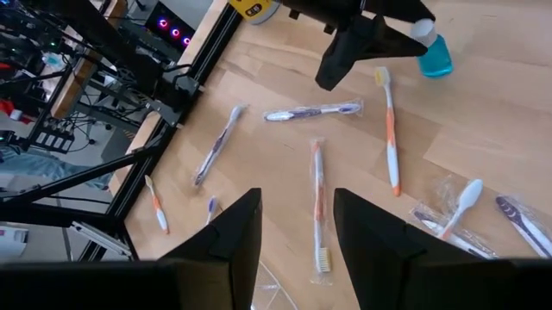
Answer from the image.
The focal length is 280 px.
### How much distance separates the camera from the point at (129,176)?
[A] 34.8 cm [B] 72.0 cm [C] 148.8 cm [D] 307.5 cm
B

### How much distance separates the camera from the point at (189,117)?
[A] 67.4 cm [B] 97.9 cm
A

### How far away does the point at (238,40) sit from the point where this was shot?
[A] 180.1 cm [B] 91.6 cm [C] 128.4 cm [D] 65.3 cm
D

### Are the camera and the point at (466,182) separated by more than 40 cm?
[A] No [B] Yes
A

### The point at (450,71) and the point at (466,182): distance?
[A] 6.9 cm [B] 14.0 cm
B

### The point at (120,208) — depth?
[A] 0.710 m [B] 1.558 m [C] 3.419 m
A

